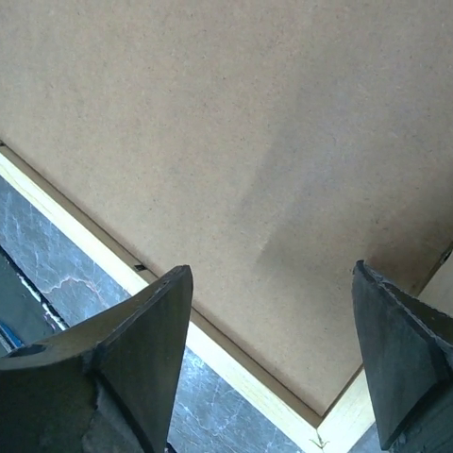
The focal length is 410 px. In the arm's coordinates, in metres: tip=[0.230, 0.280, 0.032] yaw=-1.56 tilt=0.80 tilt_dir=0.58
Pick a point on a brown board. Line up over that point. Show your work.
Brown board: pixel (282, 139)
Spot straight below the gripper: (296, 259)
Offset right in the image: about -0.005 m
Offset up in the image: about 0.048 m
Image right, in the arm's axes = (cos(yaw), sin(yaw)) = (cos(-1.56), sin(-1.56)) = (0.011, -1.000)
Image up, in the arm's axes = (-sin(yaw), cos(yaw)) = (1.000, 0.011)
Move = offset right * image right + offset up * image up = -0.005 * (0.011, -1.000) + 0.048 * (1.000, 0.011) = (0.048, 0.006) m
New position = tip + move = (0.230, 0.280) + (0.048, 0.006) = (0.278, 0.286) m
Distance to move = sqrt(0.048^2 + 0.006^2) = 0.048 m
Lined up to begin with (within 0.02 m)? 0.048 >= 0.02, so no
